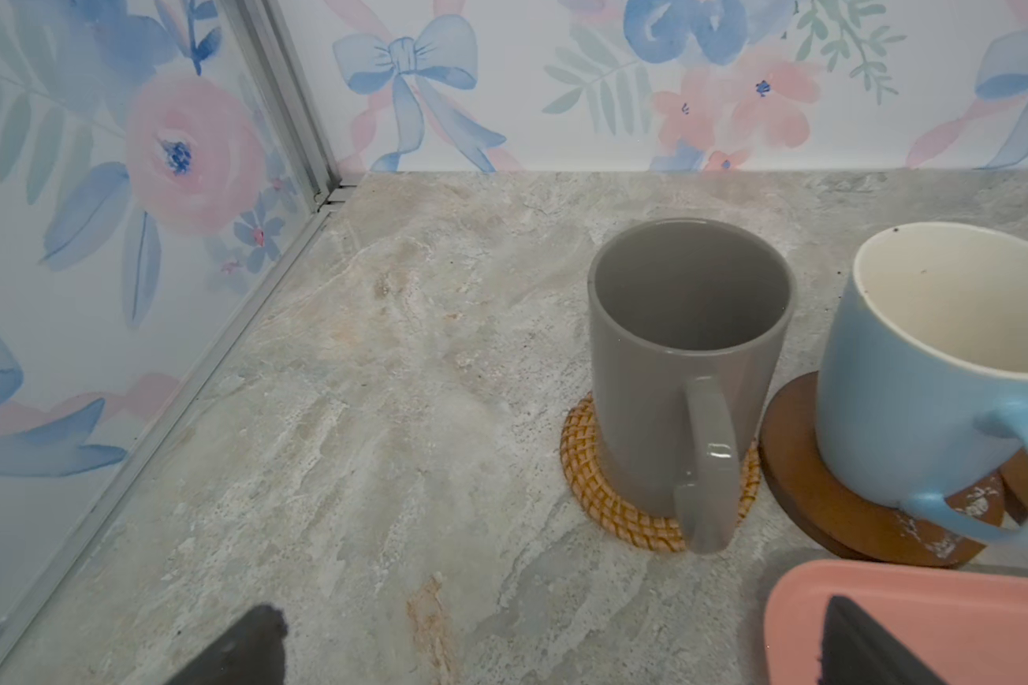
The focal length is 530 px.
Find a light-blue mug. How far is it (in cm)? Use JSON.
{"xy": [973, 330], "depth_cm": 23.7}
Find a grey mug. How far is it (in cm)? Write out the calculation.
Position in the image: (689, 284)
Opposite edges: (634, 504), (709, 219)
Apparent size = √((709 - 634)² + (504 - 219)²) = 295 px
True size ≈ 13.2 cm
Depth = focal length · true size / apparent size = 530 · 13.2 / 295 = 23.7 cm
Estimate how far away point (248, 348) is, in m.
0.388
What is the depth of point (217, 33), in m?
0.464
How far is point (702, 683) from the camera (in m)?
0.222
